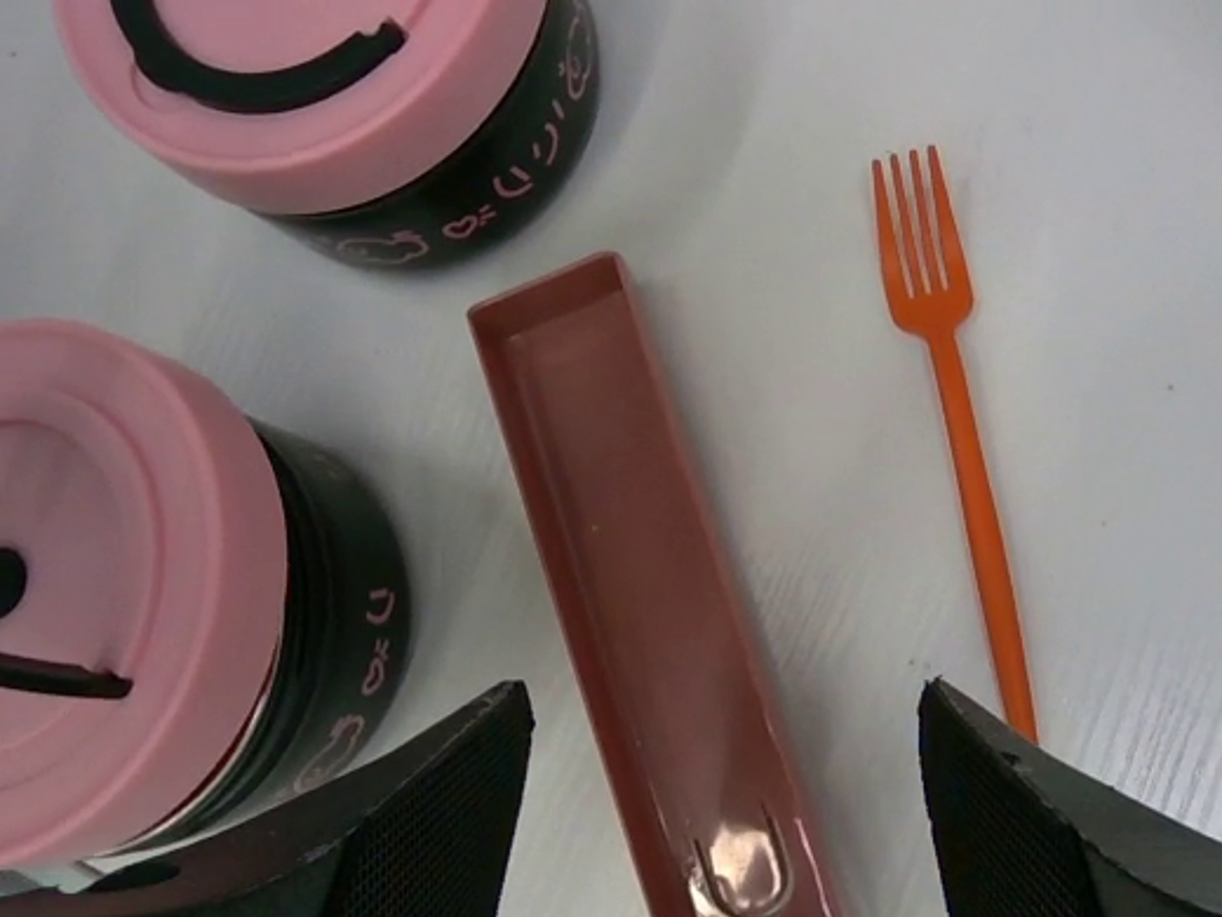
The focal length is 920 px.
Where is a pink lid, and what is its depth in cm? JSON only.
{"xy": [135, 487], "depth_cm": 19.5}
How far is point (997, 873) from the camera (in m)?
0.106
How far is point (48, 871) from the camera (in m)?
0.288
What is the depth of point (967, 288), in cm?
25.1
